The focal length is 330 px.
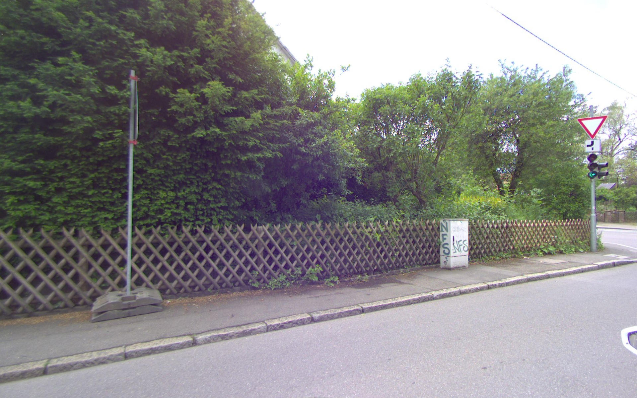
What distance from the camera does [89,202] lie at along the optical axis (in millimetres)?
4456

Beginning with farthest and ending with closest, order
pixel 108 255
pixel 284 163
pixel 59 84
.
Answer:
pixel 284 163 > pixel 108 255 > pixel 59 84

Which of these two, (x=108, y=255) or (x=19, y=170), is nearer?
(x=19, y=170)

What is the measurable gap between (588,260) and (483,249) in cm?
273

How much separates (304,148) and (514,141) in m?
12.4

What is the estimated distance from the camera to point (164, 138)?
482 centimetres

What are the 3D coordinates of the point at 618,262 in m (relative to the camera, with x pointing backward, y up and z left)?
(-9.23, -1.66, -8.40)

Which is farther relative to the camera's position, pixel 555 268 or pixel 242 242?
pixel 555 268

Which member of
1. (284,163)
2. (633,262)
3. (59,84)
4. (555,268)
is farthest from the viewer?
(633,262)

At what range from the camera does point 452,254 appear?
7.56 meters

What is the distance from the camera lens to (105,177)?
4.53 meters

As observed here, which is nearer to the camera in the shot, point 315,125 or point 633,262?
point 315,125

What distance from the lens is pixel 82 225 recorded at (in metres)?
4.39

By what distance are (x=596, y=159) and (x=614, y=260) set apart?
46848 mm

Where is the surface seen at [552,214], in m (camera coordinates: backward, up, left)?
(-12.27, -0.46, -8.68)

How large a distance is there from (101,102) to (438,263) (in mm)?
7131

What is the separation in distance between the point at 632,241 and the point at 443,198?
38.8 ft

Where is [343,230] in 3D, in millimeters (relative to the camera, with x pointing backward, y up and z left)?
(-6417, -551, -446)

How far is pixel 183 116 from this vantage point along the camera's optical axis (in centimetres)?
440

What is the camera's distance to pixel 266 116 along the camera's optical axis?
546 centimetres

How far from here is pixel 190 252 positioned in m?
5.30

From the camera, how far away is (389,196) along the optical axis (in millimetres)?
8266

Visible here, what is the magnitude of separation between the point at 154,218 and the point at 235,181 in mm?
1469
